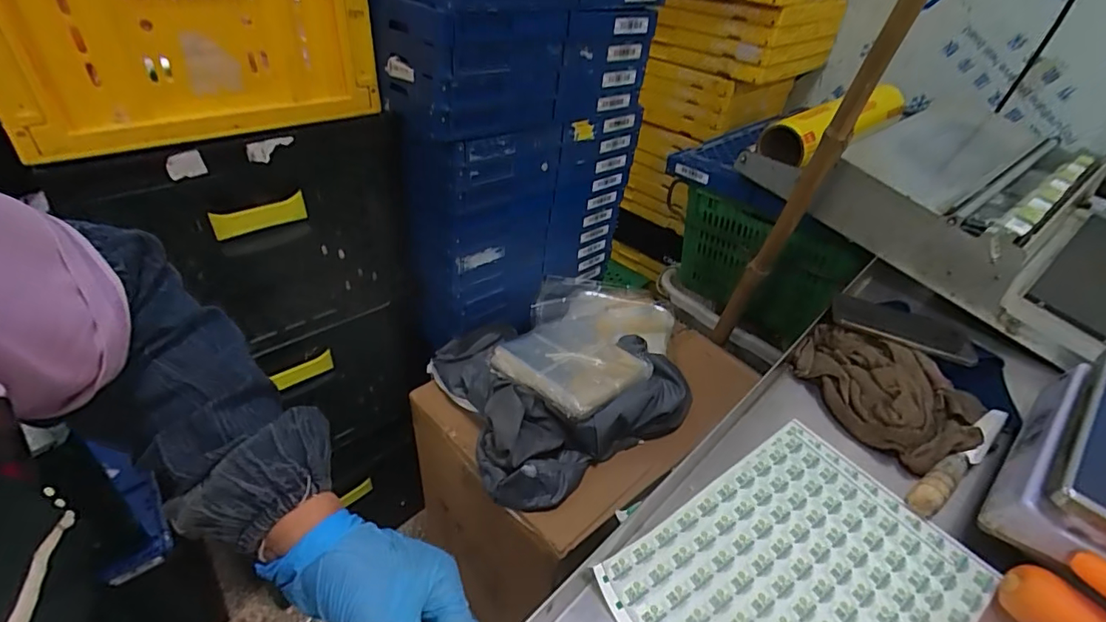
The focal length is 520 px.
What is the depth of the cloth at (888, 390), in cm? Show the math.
Edges: (817, 324), (966, 452)
Physical size parallel to the image plane ~ 22.9 cm
Size in the image = sqrt((966 - 817)**2 + (452 - 324)**2) = 196 px
Depth = focal length * physical size / size in the image = 520 * 22.9 / 196 = 60.8 cm
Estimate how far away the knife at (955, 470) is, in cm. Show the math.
Edges: (1008, 413), (912, 511)
Physical size parallel to the image plane ~ 14.5 cm
Size in the image = sqrt((1008 - 912)**2 + (511 - 413)**2) = 137 px
Depth = focal length * physical size / size in the image = 520 * 14.5 / 137 = 55.0 cm
